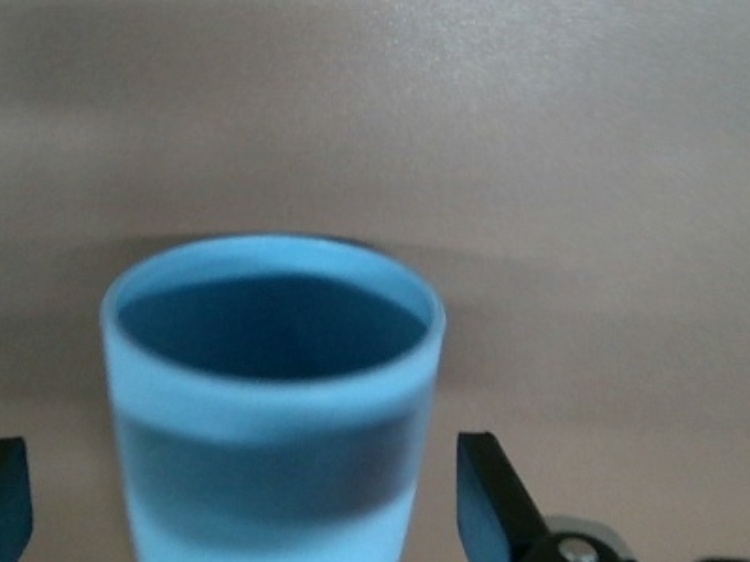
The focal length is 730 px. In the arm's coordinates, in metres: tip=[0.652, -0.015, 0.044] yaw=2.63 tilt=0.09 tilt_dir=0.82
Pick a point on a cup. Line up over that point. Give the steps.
Cup: at (273, 483)
Spot straight below the gripper: (244, 448)
Offset right in the image ≈ 0.006 m
Offset up in the image ≈ -0.003 m
Image right, in the arm's axes = (cos(yaw), sin(yaw)) = (cos(2.63), sin(2.63)) = (-0.872, 0.490)
Image up, in the arm's axes = (-sin(yaw), cos(yaw)) = (-0.490, -0.872)
Move = offset right × image right + offset up × image up = 0.006 × (-0.872, 0.490) + (-0.003) × (-0.490, -0.872) = (-0.004, 0.006) m
New position = tip + move = (0.652, -0.015) + (-0.004, 0.006) = (0.648, -0.009) m
Distance to move = √((-0.004)² + 0.006²) = 0.007 m
Lined up already (within 0.02 m)? 0.007 < 0.02, so yes
